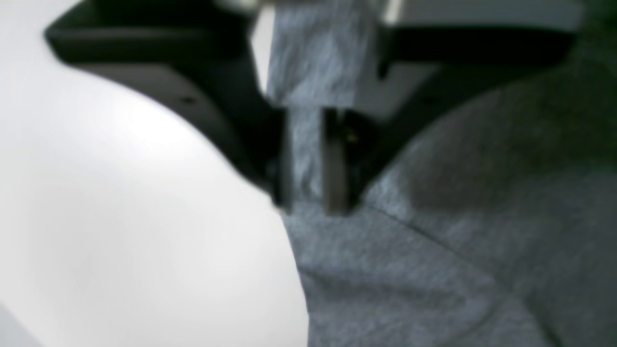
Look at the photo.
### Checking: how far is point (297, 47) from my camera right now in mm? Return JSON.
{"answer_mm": 176}

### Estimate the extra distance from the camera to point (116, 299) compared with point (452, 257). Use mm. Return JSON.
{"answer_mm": 45}

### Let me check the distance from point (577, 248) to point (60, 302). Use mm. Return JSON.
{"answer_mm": 431}

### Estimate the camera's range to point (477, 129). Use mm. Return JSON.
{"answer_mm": 174}

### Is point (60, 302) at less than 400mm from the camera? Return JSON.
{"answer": true}

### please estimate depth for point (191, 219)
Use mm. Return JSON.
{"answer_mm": 212}

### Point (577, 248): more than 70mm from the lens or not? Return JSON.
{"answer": true}

